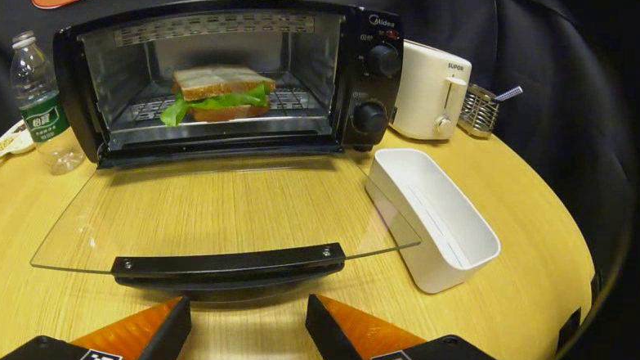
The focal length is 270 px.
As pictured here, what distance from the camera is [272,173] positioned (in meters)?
0.262

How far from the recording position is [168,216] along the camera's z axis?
0.195 m

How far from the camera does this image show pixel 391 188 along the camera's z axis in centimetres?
20.6

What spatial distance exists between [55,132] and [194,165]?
0.185 meters

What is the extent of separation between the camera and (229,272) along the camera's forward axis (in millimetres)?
121

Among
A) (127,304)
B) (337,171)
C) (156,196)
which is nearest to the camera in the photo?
(127,304)

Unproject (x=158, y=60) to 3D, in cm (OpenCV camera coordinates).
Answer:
(-23.5, -21.9, 31.0)

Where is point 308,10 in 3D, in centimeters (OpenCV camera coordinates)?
(0.2, -16.2, 17.8)

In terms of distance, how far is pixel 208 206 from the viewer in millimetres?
212

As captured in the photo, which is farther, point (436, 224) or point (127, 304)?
point (436, 224)

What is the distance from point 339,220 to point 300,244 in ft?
0.145

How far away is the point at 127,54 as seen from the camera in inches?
8.83

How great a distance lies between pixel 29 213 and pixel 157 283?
8.91 inches

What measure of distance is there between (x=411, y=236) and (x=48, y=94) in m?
0.385

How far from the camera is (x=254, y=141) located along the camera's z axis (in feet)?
0.833

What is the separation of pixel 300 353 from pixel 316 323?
0.032m

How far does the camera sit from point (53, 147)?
7.18 inches

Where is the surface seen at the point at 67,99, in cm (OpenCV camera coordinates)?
(-22.8, -9.5, 14.7)

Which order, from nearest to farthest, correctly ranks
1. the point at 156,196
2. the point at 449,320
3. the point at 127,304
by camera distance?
the point at 127,304 → the point at 449,320 → the point at 156,196

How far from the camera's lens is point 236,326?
132 mm

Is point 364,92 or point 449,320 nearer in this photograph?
point 449,320

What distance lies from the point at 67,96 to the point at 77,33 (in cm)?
7.4

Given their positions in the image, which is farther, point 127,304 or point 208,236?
point 208,236
